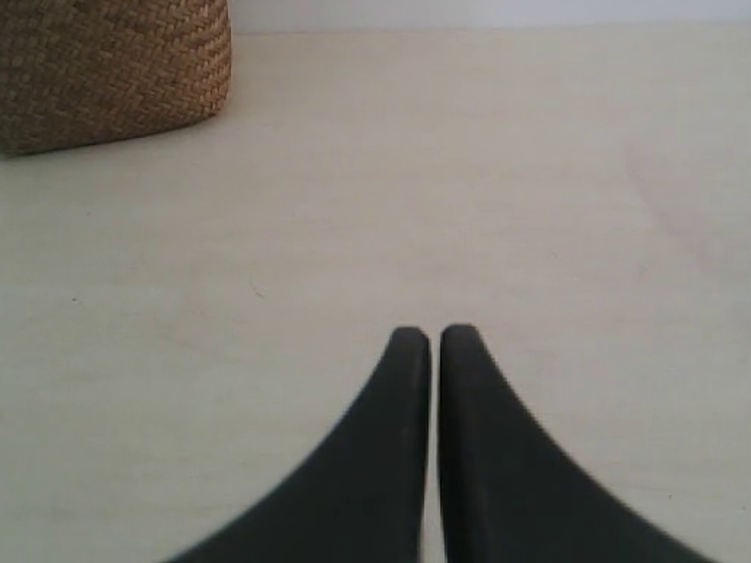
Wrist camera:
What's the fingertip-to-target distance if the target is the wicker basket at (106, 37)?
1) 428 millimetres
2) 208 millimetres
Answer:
1) 428 millimetres
